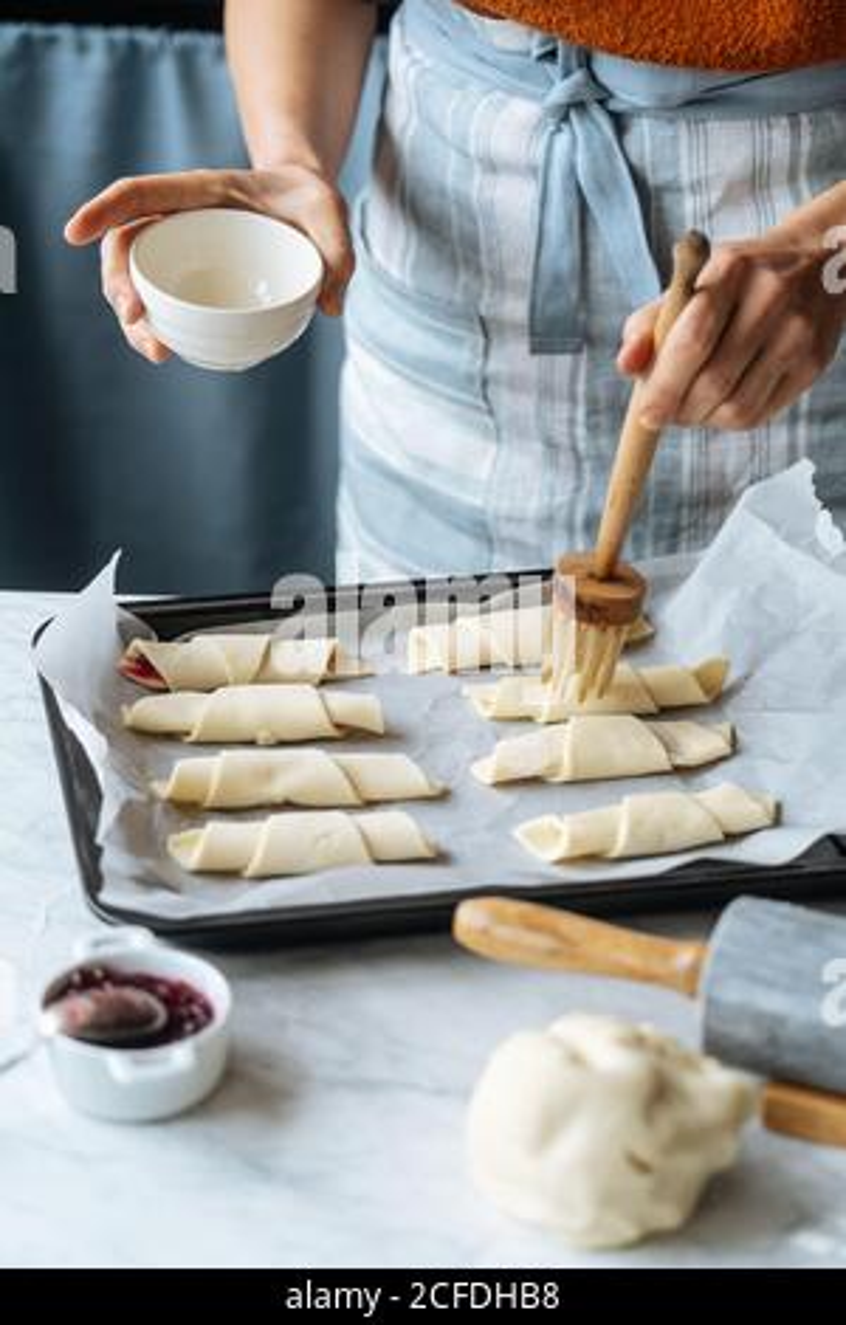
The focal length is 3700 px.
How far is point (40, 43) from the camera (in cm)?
224.5
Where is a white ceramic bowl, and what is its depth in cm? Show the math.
Position in the image: (145, 1067)
Endpoints: (119, 1120), (173, 951)
Span in the image = √((173 - 119)² + (1120 - 951)²) = 177 px
True span ≈ 6.7 cm
Distance = focal length · true span / span in the image = 3700 · 6.7 / 177 = 140.1 cm
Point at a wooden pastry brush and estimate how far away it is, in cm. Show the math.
Position in the image: (599, 570)
Endpoints: (559, 694), (695, 232)
Span in the image = √((695 - 559)² + (694 - 232)²) = 482 px
True span ≈ 21.5 cm
Distance = focal length · true span / span in the image = 3700 · 21.5 / 482 = 165.0 cm
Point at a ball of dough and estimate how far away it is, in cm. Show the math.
Position in the image: (602, 1129)
Endpoints: (469, 1137), (751, 1114)
Span in the image = √((751 - 469)² + (1137 - 1114)²) = 283 px
True span ≈ 10.3 cm
Distance = focal length · true span / span in the image = 3700 · 10.3 / 283 = 134.7 cm
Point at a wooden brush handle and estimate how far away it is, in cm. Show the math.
Position in the image: (633, 427)
Endpoints: (602, 579), (695, 232)
Span in the image = √((695 - 602)² + (579 - 232)²) = 359 px
True span ≈ 15.7 cm
Distance = focal length · true span / span in the image = 3700 · 15.7 / 359 = 161.8 cm
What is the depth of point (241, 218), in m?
1.70
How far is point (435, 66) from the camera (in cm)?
182.8
